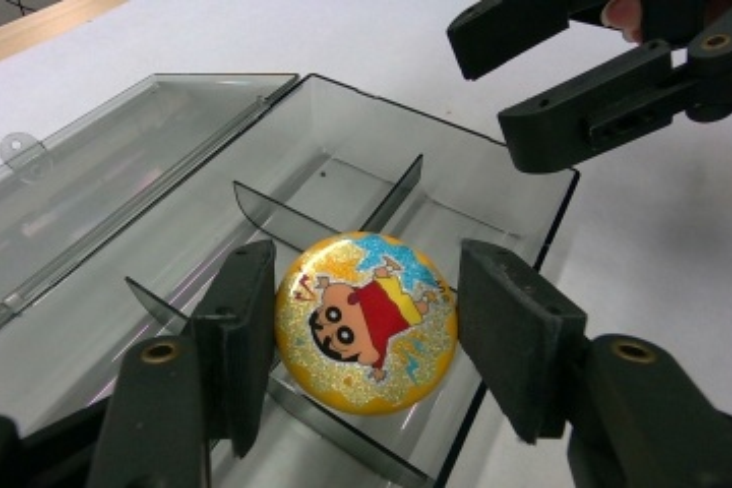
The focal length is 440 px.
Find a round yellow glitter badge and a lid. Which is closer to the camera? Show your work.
Round yellow glitter badge: pixel (364, 314), depth ~ 8.9 cm
Lid: pixel (15, 230), depth ~ 20.4 cm
Depths: 8.9 < 20.4
Answer: round yellow glitter badge
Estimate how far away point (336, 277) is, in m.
0.092
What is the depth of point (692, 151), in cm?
24.2
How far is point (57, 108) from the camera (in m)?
0.265
